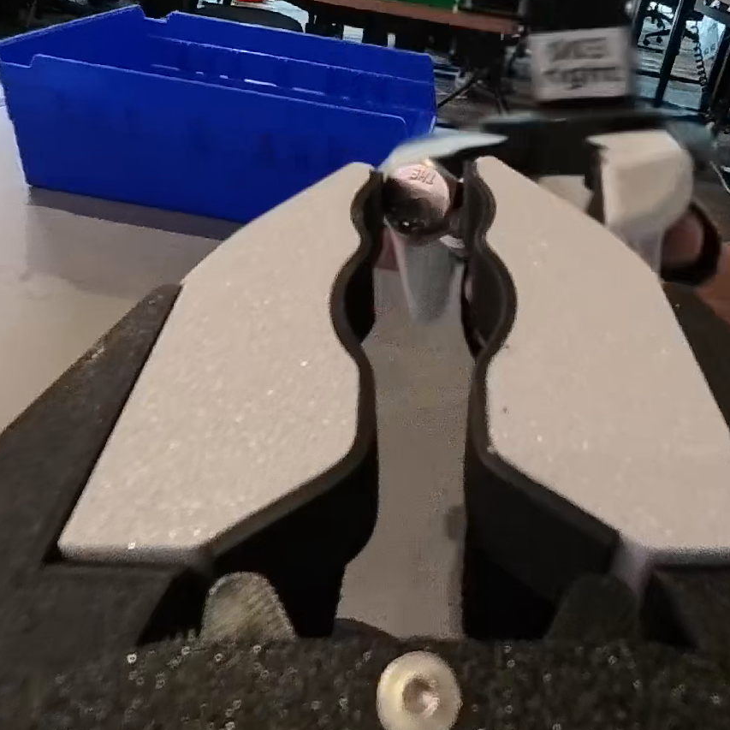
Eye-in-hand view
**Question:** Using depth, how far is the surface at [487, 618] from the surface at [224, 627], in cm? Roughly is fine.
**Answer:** about 23 centimetres

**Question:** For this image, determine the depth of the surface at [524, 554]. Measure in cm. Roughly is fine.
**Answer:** about 8 centimetres

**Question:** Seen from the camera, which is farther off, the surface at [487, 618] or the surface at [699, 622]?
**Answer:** the surface at [487, 618]

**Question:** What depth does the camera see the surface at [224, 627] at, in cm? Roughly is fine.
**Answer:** about 6 centimetres

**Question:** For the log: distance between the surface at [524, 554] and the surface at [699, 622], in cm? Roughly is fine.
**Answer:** about 2 centimetres

